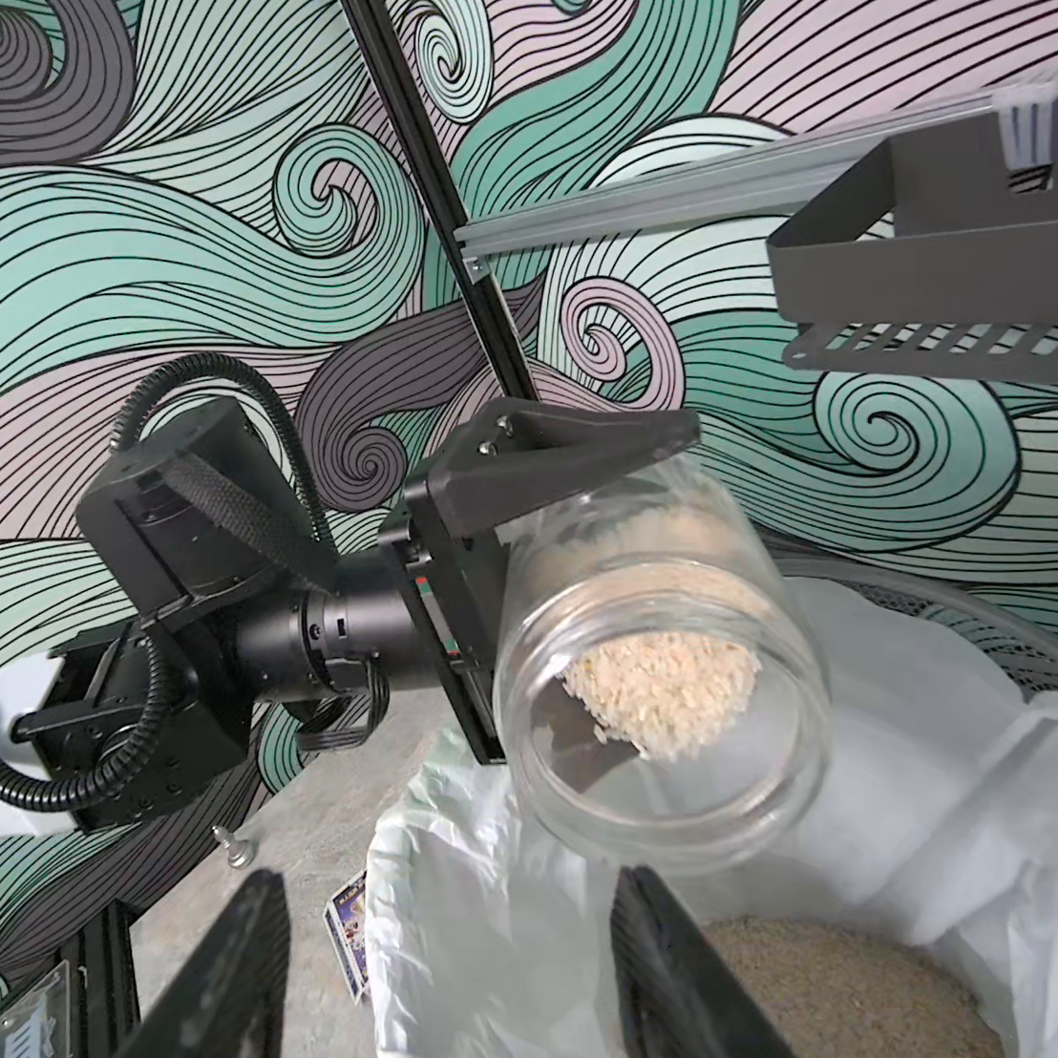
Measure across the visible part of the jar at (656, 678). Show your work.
Actual size ≈ 7.9 cm
Opposite edges: (501, 740), (799, 622)
Size in the image = sqrt((799 - 501)^2 + (740 - 622)^2) = 321 px
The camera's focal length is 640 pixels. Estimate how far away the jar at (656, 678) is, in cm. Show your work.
Distance from the camera = focal length * actual size / size in the image = 640 * 7.9 / 321 = 15.8 cm
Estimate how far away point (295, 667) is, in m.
0.258
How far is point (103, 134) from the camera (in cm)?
58.9
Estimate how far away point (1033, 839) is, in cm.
19.8
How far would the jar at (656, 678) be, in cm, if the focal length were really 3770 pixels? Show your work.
Distance from the camera = focal length * actual size / size in the image = 3770 * 7.9 / 321 = 92.8 cm
